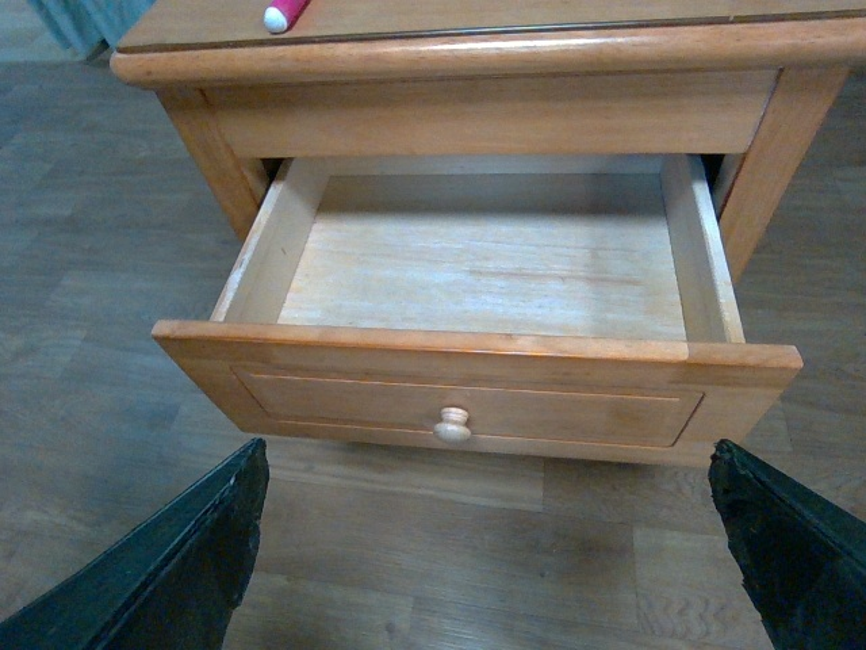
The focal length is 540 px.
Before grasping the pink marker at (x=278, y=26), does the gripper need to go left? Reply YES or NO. YES.
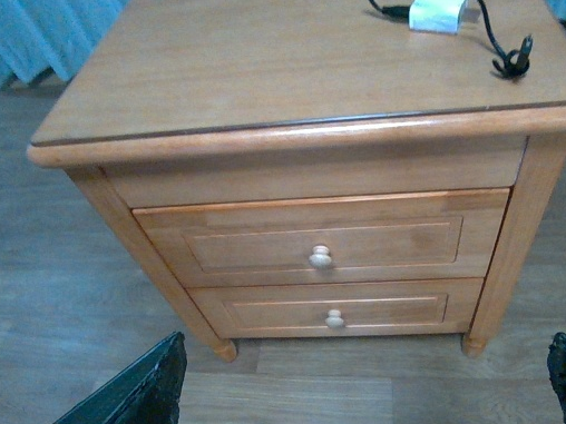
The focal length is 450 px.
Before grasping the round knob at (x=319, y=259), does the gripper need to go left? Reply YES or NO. YES.
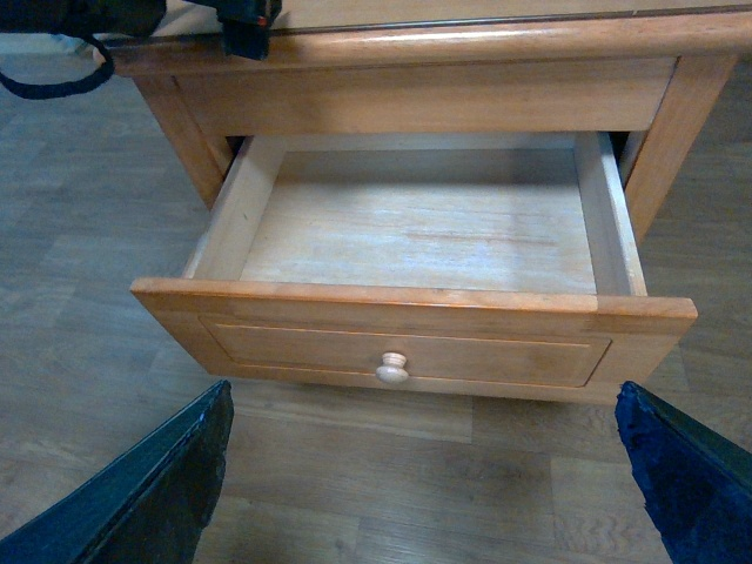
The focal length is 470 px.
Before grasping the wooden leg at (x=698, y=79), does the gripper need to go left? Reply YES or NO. NO.
